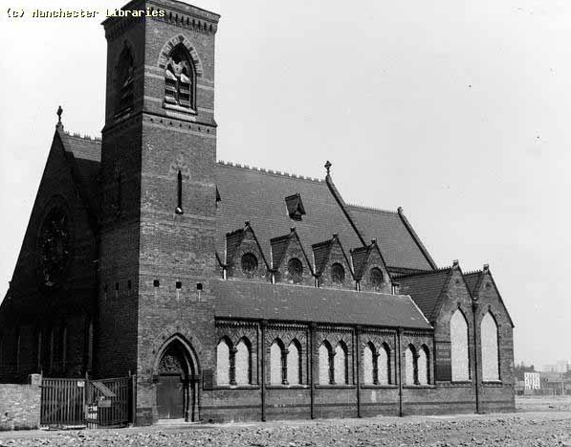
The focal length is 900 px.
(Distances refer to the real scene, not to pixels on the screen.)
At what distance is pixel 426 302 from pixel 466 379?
5208 millimetres

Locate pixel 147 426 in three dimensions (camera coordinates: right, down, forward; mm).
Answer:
(-5938, 8743, 38684)

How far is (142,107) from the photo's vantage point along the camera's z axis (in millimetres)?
41684

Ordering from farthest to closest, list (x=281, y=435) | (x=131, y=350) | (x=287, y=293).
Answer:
(x=287, y=293), (x=131, y=350), (x=281, y=435)

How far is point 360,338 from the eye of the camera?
161ft

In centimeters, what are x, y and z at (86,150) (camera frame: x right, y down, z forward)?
(-1067, -390, 4812)

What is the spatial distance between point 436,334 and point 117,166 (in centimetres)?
2171

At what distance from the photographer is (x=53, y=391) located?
37.3 m

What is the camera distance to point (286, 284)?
161 feet

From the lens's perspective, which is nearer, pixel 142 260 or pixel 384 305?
pixel 142 260

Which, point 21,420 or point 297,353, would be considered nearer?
point 21,420

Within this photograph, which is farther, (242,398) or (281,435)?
(242,398)

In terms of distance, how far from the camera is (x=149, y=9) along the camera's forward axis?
138 feet

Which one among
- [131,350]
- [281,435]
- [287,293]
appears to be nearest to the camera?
[281,435]

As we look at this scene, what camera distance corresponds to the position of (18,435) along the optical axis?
32745mm

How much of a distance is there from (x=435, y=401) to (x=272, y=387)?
1229cm

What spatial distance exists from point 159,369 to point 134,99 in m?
12.8

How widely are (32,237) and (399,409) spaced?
882 inches

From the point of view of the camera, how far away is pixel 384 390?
49722 mm

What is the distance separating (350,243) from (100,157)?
17181mm

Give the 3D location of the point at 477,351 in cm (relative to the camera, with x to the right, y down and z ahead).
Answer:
(1168, 779, 5454)

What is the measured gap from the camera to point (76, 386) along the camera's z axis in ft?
126

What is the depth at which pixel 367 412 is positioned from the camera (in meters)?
48.4
